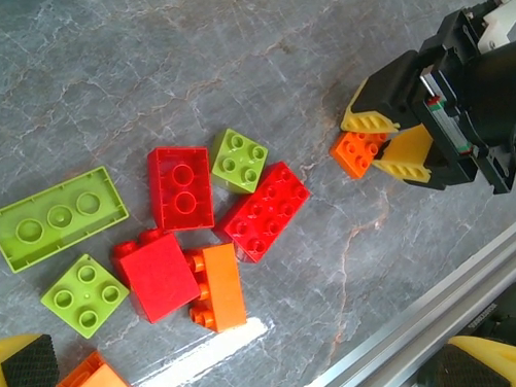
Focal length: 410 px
**Assuming the small orange cube @ column 354, row 151 stays put, should the red lego @ column 261, row 214 be carried down or up in the picture to reach it?**
Up

**Horizontally in the frame, is the small orange cube @ column 354, row 151 to the right or left of the hand?**
Right

**Please say whether the small orange cube @ column 354, row 151 appears left or right of the red lego @ column 261, row 214 in the photo.**
Right

